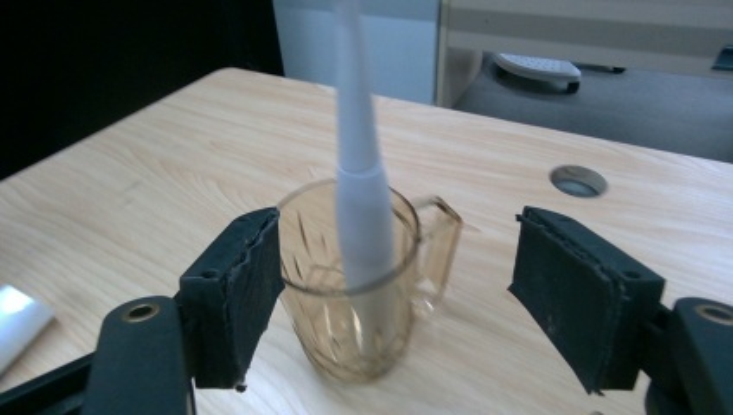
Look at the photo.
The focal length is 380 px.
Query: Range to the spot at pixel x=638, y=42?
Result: 1056mm
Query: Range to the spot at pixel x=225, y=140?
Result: 448mm
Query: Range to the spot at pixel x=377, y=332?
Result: 192mm
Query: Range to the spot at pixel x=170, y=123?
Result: 491mm
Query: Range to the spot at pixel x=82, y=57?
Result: 1133mm
